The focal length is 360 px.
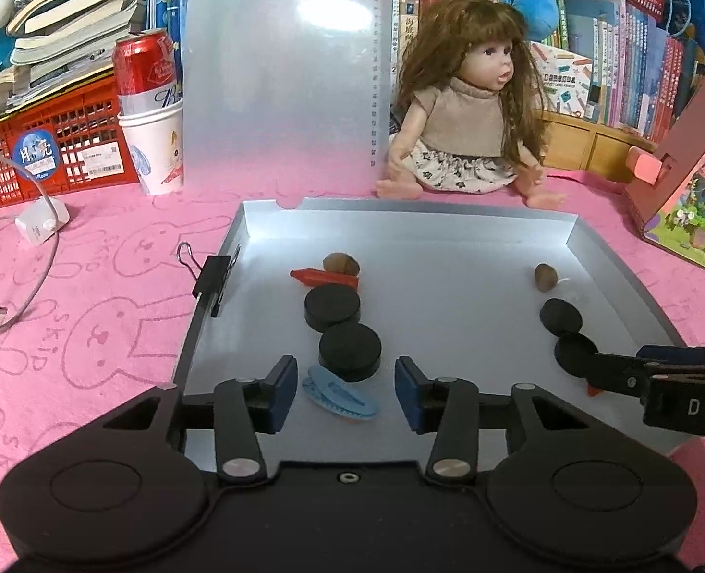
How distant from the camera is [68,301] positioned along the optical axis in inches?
8.55

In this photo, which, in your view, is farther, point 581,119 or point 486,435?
point 581,119

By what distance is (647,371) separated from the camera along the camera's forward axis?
0.122 meters

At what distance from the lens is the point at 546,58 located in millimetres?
361

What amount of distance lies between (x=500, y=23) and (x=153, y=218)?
0.400 meters

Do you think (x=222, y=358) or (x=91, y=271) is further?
(x=91, y=271)

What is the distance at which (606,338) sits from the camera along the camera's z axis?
213 millimetres

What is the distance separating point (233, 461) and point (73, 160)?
497 mm

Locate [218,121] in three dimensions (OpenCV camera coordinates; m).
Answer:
(-0.143, -0.175, 0.335)

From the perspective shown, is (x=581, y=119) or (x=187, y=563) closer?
(x=187, y=563)

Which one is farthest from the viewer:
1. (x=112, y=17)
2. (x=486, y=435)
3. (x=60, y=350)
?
(x=112, y=17)

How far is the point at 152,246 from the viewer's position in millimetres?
276

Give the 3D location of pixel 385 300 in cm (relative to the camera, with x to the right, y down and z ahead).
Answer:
(2.1, 0.9, 23.2)

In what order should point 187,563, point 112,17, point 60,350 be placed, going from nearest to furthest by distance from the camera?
1. point 187,563
2. point 60,350
3. point 112,17

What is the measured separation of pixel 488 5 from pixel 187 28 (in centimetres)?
32.3

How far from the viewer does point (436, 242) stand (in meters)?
0.281

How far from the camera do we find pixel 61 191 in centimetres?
37.0

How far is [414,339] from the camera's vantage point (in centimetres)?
20.9

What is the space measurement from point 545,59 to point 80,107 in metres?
0.612

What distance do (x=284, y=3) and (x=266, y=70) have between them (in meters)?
0.083

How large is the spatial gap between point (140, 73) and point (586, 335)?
1.461 feet

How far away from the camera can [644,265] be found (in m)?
0.293

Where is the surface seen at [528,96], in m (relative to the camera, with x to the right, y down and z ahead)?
(0.202, -0.215, 0.332)
